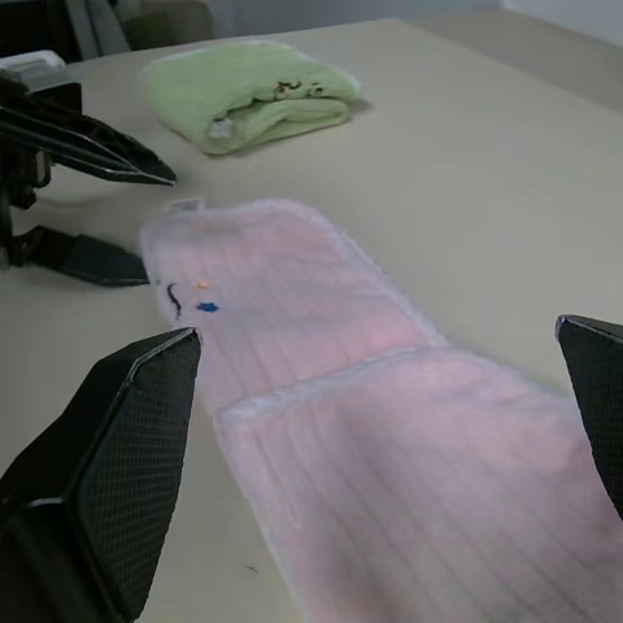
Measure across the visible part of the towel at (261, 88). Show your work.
Real size ≈ 16.5 cm
Opposite edges: (157, 114), (339, 69)
Size in the image = √((339 - 157)² + (114 - 69)²) = 187 px
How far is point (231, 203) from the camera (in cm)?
35.9
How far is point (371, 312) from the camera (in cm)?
27.4
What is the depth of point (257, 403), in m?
0.230
